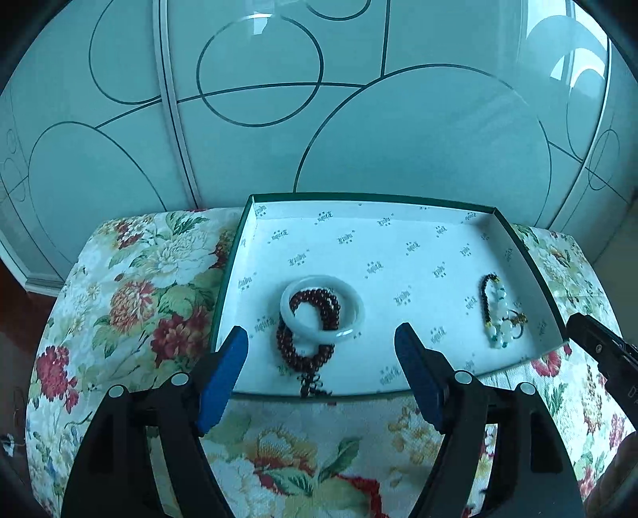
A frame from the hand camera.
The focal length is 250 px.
Seen from the camera, the point at x=220, y=357 lies at a depth of 8.6 cm.
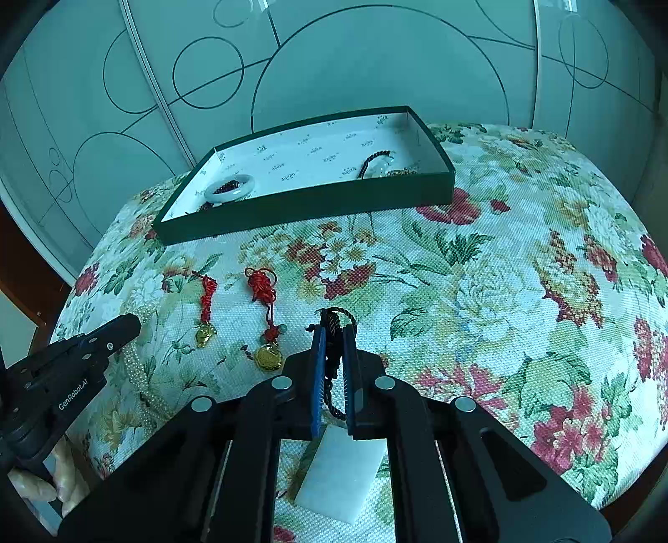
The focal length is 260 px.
Seen from the camera, the point at x=446, y=105 lies at a depth of 35.2 cm.
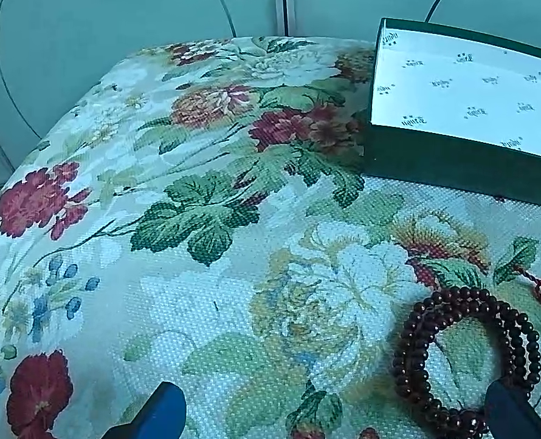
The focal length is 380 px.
Seen from the camera, the point at x=259, y=401 lies at a depth of 13.3 cm.
